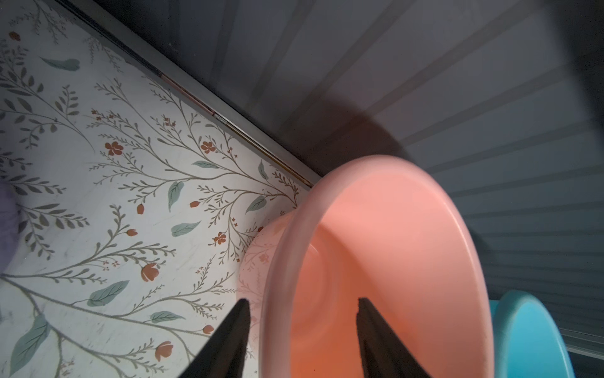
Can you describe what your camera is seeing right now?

My two dark gripper fingers are at a smooth pink, rounded piece of dishware that looks like a bowl or cup. It is over a pale surface printed with leafy vines and small reddish flowers, with a grey ribbed surface beyond it. Part of a bright blue object shows at the lower right, and a bit of something purple at the left edge.

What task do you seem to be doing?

Picking up or placing pink dishware

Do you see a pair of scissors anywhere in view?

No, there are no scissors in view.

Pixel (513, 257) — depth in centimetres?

34.3 cm

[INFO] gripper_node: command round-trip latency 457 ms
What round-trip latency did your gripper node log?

457 ms

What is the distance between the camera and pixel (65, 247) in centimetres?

19.2 cm

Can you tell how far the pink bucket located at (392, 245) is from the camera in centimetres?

21.9 cm

